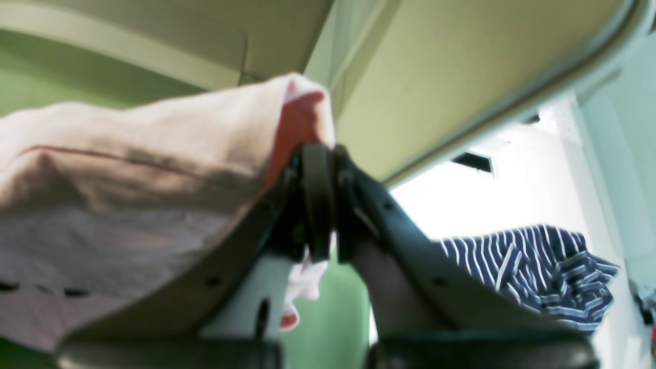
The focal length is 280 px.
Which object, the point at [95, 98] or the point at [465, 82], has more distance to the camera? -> Farther: the point at [95, 98]
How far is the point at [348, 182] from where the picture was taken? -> Roughly 9.5 centimeters.
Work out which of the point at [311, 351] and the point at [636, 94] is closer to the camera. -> The point at [311, 351] is closest.
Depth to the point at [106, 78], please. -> It's about 43.5 centimeters away.
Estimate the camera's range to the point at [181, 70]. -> The point at [181, 70] sits about 47.9 centimeters away.
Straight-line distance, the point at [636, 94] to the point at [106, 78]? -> 136.8 centimeters
